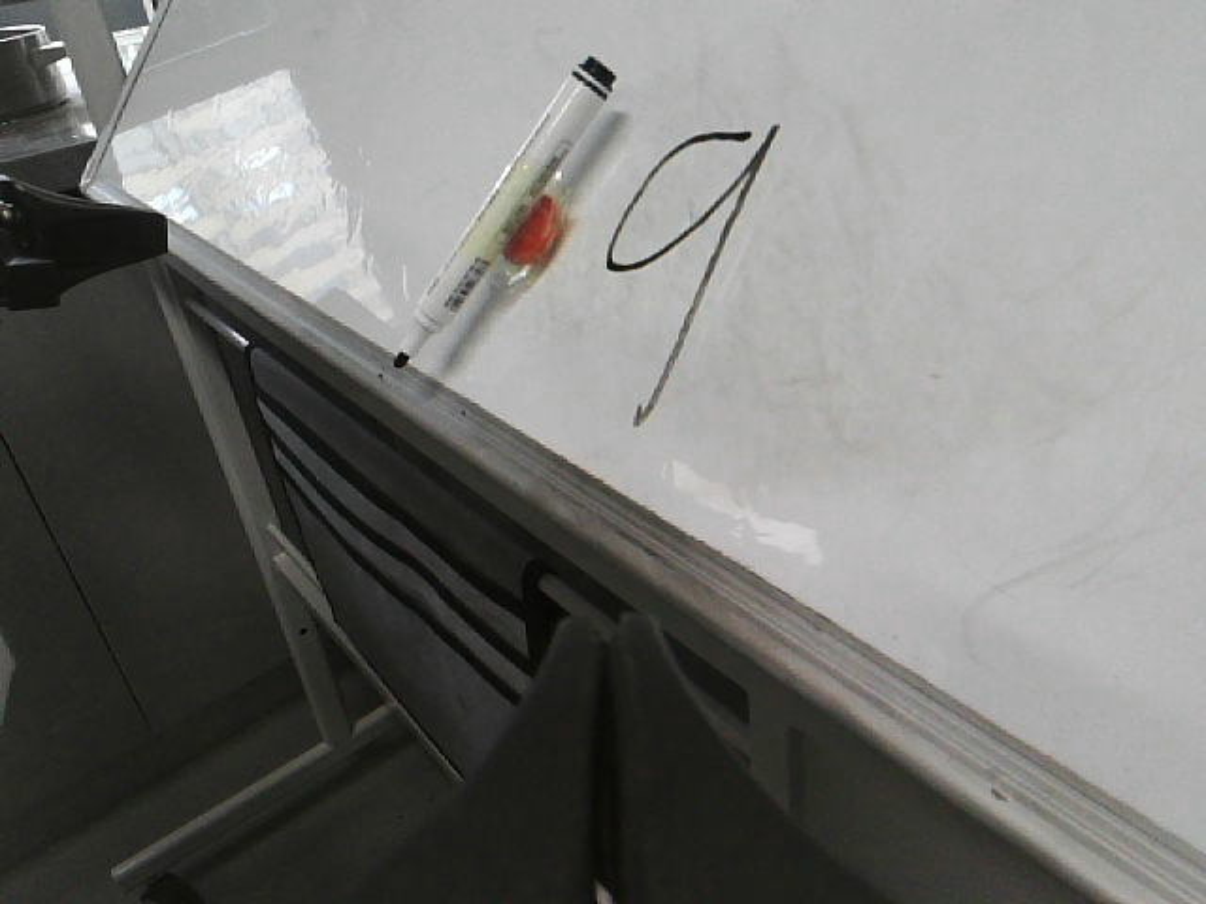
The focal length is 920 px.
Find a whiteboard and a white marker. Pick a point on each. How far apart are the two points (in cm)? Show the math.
Whiteboard: at (928, 415), depth ≈ 23.7 cm
White marker: at (585, 93), depth ≈ 33.0 cm
Offset in the image plane ≈ 14.8 cm
Depth offset = 33.0 - 23.7 = 9.3 cm
Total distance = √(offset in the image plane² + depth offset²) = √(14.8² + 9.3²) = 17.5 cm
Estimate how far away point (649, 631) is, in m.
0.105
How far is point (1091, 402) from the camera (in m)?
0.212
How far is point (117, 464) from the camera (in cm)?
109.1
